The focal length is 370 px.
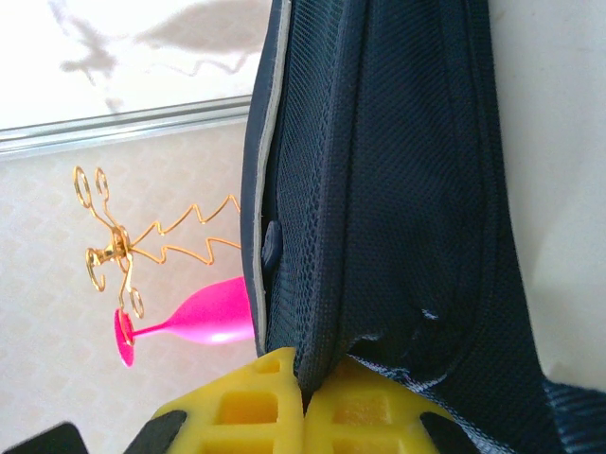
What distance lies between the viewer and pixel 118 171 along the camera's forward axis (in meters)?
0.676

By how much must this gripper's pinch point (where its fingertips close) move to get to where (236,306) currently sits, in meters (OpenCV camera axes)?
(-0.086, 0.062, 0.383)

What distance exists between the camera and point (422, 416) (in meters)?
0.062

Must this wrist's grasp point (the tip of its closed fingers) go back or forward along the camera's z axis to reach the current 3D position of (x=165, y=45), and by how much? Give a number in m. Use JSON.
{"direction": "forward", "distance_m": 0.442}

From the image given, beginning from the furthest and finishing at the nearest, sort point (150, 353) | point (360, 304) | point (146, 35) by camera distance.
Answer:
point (150, 353) → point (146, 35) → point (360, 304)

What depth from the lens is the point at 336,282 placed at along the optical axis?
7.6 centimetres

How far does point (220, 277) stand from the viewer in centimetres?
67.1

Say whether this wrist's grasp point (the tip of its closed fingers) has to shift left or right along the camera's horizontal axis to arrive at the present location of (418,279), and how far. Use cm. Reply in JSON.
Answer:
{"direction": "right", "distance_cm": 2.6}

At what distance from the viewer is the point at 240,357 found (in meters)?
0.647

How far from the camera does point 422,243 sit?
0.088 metres

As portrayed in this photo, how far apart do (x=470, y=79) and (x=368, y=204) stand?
4.8cm

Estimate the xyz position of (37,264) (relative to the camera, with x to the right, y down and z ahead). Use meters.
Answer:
(-0.438, 0.057, 0.609)

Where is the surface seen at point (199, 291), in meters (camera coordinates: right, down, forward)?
(-0.138, 0.082, 0.497)

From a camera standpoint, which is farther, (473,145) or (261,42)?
(261,42)

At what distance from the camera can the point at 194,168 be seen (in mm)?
712

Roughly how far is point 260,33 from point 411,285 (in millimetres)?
586

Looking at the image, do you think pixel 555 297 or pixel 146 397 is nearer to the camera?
pixel 555 297

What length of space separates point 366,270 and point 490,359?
0.138 ft

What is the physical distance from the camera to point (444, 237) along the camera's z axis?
0.092 m

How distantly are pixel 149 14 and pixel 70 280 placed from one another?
16.97 inches

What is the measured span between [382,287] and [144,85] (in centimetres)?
65.0

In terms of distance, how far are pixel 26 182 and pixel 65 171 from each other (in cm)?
6.3

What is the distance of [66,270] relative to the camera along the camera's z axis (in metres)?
0.617

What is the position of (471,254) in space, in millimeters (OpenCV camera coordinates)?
(42, 6, 93)

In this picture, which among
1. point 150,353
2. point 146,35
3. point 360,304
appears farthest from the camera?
point 150,353

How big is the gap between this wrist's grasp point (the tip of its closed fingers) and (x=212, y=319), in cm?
40.1
